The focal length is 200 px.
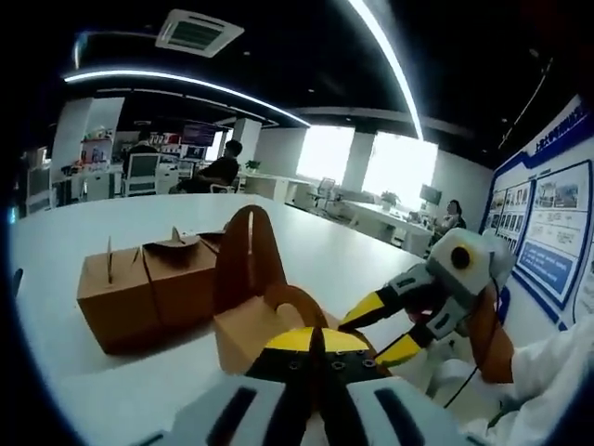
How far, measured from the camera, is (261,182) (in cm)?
384.2

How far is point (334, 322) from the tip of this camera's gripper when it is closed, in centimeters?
5.8

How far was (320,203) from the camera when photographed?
468.3 cm

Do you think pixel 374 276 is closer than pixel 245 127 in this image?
Yes

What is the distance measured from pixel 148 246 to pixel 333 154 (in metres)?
5.117

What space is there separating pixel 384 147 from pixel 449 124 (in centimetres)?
172.9

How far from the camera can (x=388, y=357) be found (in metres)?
0.126

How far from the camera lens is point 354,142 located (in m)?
4.368

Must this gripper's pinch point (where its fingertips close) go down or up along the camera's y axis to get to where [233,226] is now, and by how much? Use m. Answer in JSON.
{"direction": "up", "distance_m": 0.060}

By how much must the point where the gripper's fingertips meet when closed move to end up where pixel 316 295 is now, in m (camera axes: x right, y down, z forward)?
(0.013, 0.057, 0.228)

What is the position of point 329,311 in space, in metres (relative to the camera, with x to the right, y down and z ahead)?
(0.030, 0.124, 0.314)

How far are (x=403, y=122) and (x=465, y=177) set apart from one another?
1.820 m

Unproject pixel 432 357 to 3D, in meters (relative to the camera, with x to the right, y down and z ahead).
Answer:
(0.195, 0.193, 0.229)

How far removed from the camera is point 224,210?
0.751 metres

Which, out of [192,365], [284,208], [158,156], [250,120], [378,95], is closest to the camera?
[192,365]

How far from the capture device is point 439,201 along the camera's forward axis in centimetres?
348.4

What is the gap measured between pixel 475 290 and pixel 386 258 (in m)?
0.518

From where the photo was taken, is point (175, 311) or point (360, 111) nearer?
point (175, 311)

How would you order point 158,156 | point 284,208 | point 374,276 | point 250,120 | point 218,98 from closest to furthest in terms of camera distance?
point 374,276, point 284,208, point 158,156, point 218,98, point 250,120

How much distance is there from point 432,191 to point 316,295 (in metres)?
4.218

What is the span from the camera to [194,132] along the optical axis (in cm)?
231.8

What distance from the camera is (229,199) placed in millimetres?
970

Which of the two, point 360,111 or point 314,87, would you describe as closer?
point 314,87

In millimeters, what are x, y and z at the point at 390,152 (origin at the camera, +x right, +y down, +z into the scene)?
(1815, -1947, 3946)

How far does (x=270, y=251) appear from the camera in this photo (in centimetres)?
16.8

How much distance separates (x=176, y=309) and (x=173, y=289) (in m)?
0.030

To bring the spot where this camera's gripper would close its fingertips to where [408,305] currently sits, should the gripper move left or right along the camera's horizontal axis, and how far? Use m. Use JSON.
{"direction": "right", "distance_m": 0.108}
